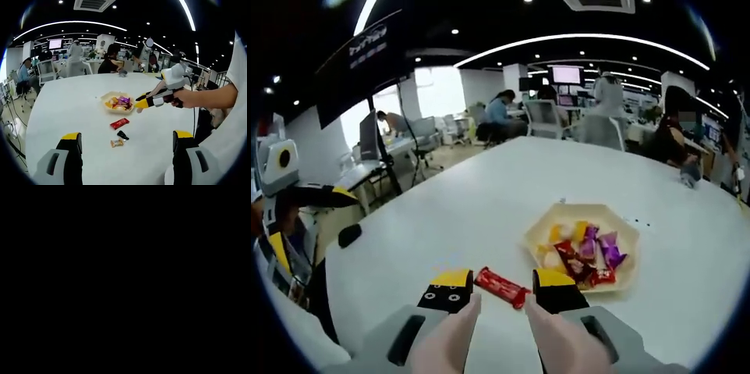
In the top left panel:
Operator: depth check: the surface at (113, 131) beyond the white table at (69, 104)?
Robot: No
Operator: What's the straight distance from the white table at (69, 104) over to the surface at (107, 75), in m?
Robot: roughly 0.711 metres
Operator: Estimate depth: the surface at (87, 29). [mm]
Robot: That's 3469 millimetres.
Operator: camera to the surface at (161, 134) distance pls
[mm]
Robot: That's 310 millimetres.
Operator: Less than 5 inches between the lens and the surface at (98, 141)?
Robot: No
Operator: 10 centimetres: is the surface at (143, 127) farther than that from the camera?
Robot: Yes
